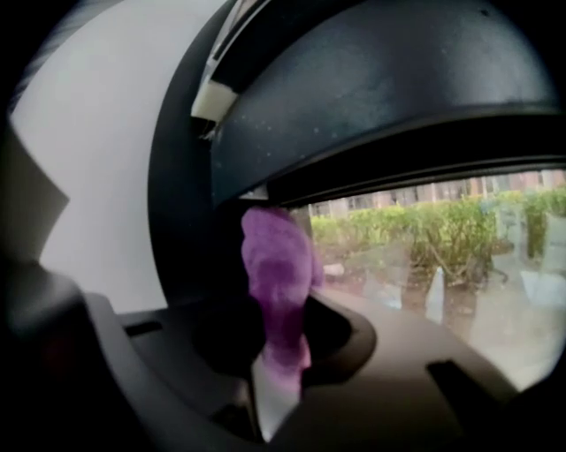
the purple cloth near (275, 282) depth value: 77mm
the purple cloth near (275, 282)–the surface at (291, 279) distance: 10mm
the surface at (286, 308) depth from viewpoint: 74mm
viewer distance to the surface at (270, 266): 80mm
